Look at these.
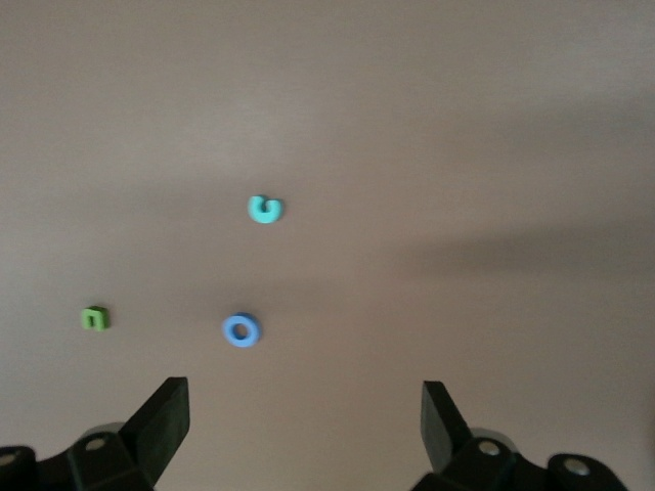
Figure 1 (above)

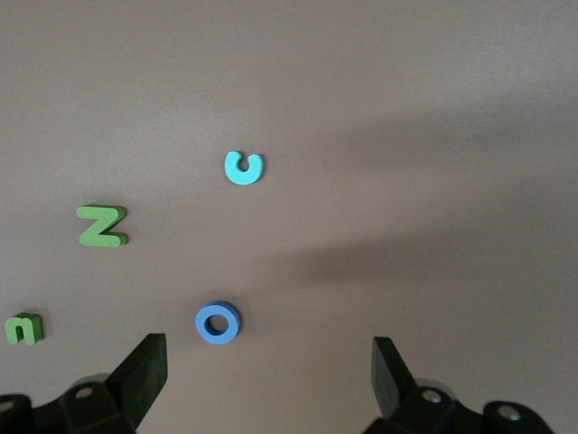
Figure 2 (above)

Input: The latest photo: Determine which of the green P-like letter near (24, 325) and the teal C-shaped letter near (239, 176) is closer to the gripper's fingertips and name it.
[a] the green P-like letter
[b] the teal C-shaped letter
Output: [b]
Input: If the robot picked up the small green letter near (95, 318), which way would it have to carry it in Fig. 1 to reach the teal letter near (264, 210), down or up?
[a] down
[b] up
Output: [b]
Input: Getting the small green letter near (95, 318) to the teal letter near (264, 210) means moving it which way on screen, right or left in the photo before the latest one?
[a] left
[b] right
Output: [b]
